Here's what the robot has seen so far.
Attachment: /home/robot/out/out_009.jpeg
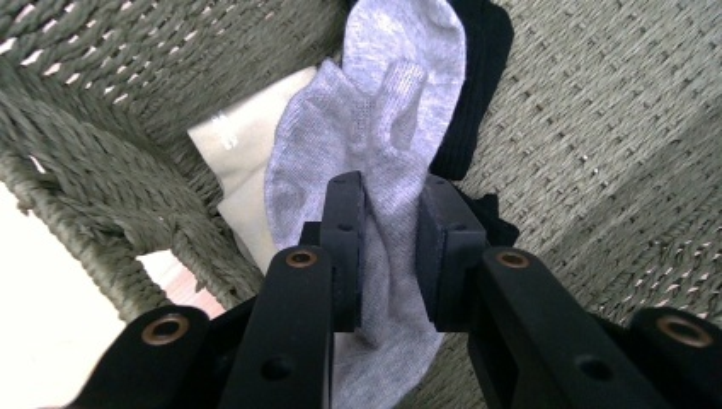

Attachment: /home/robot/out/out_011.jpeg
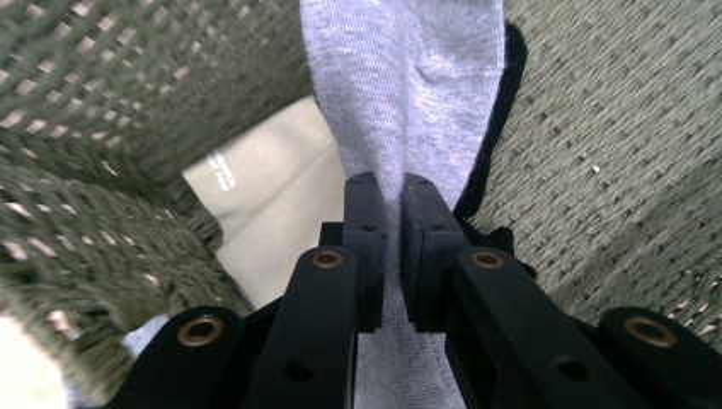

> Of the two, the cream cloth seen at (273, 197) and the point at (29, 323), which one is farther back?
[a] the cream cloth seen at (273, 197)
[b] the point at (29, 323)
[a]
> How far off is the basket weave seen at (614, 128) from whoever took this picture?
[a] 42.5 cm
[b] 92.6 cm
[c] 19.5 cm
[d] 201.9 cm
[c]
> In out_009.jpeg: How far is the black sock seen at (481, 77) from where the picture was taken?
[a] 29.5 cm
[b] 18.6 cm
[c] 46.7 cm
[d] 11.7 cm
[b]
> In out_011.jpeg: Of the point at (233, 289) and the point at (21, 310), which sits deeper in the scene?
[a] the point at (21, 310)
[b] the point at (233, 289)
[b]
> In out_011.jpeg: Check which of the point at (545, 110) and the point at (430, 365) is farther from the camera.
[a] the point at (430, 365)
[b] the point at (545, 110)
[b]
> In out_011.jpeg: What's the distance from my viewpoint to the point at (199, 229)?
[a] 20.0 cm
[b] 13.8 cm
[a]
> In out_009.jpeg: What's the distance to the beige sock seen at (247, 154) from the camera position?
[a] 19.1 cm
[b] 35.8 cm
[a]
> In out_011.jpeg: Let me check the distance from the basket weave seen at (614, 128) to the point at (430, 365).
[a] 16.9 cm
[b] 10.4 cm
[a]
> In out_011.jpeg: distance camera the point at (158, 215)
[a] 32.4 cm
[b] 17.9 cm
[b]
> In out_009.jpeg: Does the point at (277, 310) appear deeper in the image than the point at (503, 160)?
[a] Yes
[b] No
[b]
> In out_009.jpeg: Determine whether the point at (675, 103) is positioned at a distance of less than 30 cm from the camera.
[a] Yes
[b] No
[a]
